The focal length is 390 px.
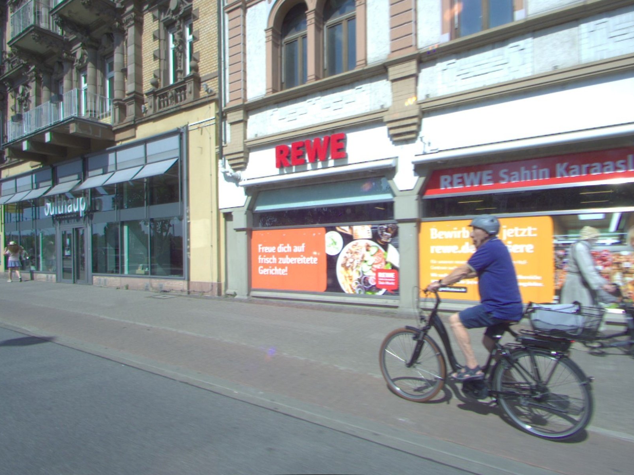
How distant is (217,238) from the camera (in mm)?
11129

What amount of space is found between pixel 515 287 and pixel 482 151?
4.53 metres

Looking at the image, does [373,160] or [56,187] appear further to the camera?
[56,187]

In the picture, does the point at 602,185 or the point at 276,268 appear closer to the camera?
the point at 602,185

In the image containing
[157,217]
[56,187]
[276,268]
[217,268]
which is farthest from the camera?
[56,187]

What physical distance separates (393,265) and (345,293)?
137 cm

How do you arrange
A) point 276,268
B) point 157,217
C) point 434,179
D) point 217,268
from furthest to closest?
1. point 157,217
2. point 217,268
3. point 276,268
4. point 434,179

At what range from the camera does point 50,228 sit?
17.5 m

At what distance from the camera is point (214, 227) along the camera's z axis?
1117cm

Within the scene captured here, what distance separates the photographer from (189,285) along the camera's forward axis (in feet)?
38.0

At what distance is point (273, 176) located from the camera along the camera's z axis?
10.0 metres

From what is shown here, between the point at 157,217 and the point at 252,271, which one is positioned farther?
the point at 157,217

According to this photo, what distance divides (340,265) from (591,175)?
16.7 ft

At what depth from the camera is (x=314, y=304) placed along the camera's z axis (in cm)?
928

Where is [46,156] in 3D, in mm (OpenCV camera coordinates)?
(-11741, -3354, 16931)

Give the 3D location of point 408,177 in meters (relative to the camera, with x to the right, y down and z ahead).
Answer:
(1.88, -1.17, 8.03)

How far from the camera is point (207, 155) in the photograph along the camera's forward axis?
11.4 m

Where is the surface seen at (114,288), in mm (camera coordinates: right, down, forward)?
(-6907, 1678, 13211)

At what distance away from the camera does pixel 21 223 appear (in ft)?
59.9

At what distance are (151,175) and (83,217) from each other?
17.6 feet

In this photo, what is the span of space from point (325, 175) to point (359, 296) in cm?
275

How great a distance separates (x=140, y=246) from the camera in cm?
1395

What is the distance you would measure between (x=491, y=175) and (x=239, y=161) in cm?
625
